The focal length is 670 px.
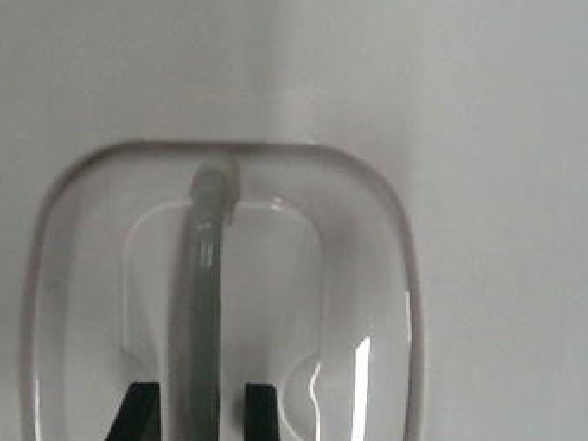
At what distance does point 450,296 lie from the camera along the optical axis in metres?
0.166

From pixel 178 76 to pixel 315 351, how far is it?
2.91 inches

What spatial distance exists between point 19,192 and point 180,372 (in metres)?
0.059

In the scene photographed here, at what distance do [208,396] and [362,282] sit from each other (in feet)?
0.149

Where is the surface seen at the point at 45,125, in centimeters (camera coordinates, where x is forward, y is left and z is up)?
(15.2, 5.8, 2.2)

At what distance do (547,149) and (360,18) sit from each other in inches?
2.10

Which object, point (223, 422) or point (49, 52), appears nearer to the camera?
point (49, 52)

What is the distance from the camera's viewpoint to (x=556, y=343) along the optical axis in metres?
0.169

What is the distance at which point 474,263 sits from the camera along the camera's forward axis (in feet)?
0.540

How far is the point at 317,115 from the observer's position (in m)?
0.156

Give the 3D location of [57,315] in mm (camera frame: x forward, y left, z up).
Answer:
(161, 58, -23)

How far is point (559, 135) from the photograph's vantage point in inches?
6.30

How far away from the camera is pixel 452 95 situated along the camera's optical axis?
0.157 meters

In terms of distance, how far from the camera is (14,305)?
0.159 metres

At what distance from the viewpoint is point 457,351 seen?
0.552ft

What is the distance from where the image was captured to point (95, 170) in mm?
155

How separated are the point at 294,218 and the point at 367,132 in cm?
2.6

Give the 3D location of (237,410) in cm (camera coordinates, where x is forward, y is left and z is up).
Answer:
(16.8, 1.4, -4.7)

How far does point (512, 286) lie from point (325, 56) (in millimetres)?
71
